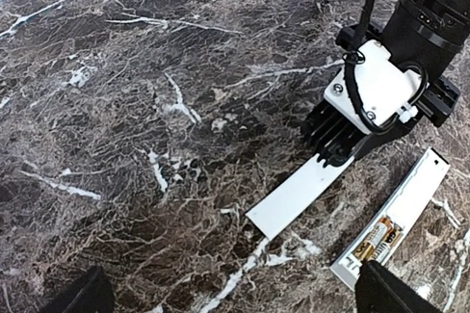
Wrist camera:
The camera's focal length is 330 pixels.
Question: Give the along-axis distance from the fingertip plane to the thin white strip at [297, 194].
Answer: 146 millimeters

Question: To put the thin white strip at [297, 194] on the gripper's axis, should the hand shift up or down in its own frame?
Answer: Down

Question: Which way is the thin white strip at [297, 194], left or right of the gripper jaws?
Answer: Right

